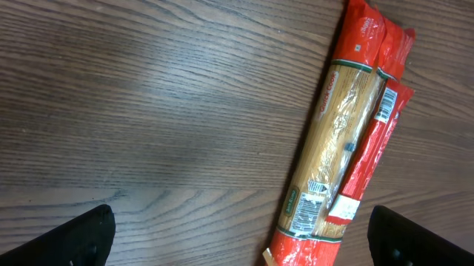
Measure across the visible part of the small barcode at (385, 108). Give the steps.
Real span ≈ 3.2 cm
Endpoints: (381, 120), (392, 90)
Apparent span = √((392 − 381)² + (120 − 90)²) = 32 px
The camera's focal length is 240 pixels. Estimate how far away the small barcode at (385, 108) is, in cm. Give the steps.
Distance from the camera = focal length × real span ÷ apparent span = 240 × 3.2 ÷ 32 = 24.0 cm
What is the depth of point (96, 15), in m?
0.17
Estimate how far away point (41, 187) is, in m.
0.18
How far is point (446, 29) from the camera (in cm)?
30.2
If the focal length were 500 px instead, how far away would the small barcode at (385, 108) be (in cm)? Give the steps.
Distance from the camera = focal length × real span ÷ apparent span = 500 × 3.2 ÷ 32 = 50.0 cm
